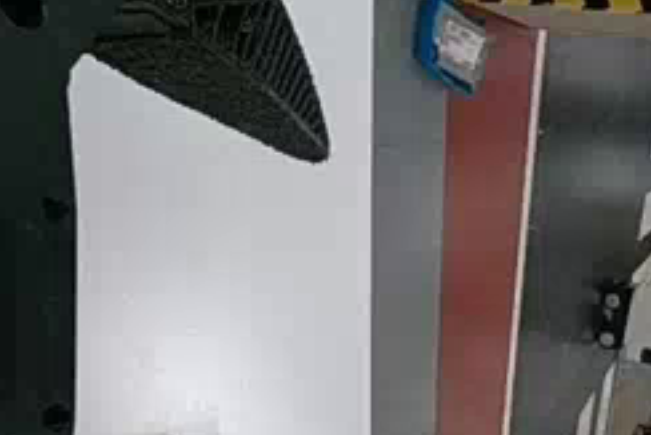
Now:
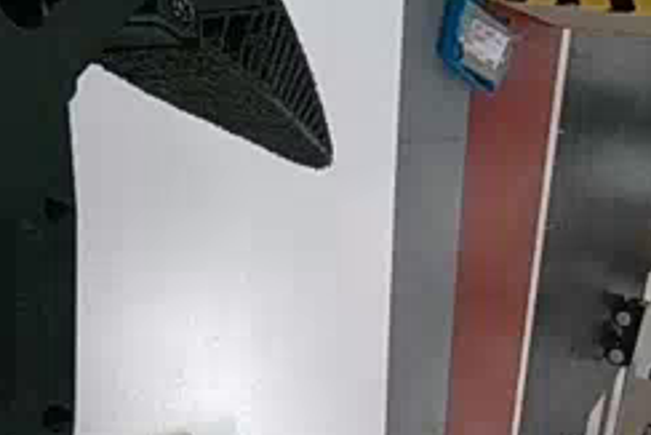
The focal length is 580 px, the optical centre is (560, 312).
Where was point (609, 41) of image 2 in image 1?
[586, 41]
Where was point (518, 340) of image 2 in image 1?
[505, 343]
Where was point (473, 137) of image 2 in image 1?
[452, 140]
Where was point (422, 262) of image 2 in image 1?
[405, 267]
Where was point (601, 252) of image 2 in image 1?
[585, 253]
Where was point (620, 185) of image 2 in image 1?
[601, 186]
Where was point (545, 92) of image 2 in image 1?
[523, 93]
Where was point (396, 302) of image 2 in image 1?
[380, 308]
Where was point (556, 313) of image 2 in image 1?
[542, 315]
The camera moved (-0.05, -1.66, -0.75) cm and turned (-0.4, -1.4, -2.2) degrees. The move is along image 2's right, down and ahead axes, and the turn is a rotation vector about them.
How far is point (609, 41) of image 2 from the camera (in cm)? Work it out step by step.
Same point in image 1: (586, 41)
Lens distortion: small
Without the rotation = (586, 41) rotated by (0.4, 1.4, 2.2) degrees = (611, 37)
Disparity in y = 37 − 41 = -4 px, too small to triangulate
Depth ≈ 347.5 cm
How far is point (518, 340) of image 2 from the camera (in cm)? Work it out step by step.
Same point in image 1: (505, 343)
Lens distortion: small
Without the rotation = (505, 343) rotated by (0.4, 1.4, 2.2) degrees = (518, 337)
Disparity in y = 337 − 340 = -3 px, too small to triangulate
Depth ≈ 324.5 cm
